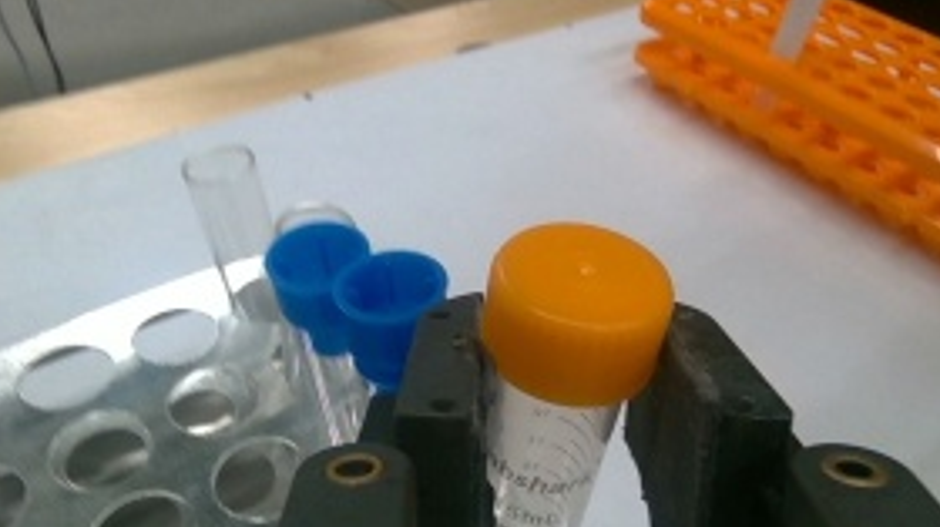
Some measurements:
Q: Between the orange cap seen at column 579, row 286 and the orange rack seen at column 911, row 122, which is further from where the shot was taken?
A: the orange rack
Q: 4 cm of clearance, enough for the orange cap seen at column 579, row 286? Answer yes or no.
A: yes
